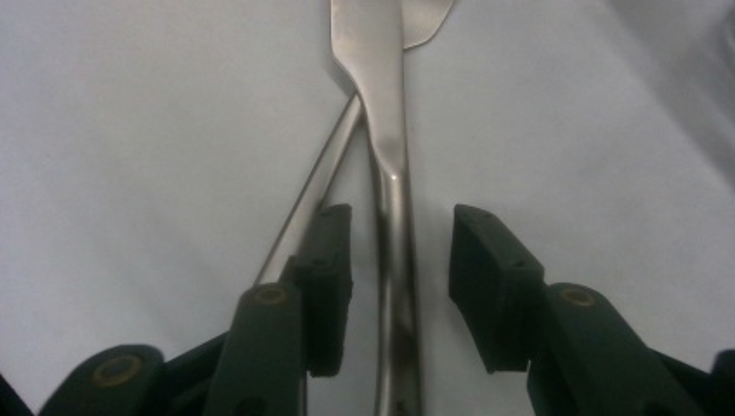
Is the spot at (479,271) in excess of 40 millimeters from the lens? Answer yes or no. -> Yes
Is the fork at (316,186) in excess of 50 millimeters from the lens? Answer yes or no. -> Yes
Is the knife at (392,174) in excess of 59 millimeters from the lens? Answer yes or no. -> Yes
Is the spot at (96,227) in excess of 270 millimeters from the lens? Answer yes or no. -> No
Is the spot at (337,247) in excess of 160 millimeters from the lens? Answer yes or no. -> No
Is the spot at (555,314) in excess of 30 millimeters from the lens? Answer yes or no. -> Yes
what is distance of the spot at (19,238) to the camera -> Roughly 123 millimeters
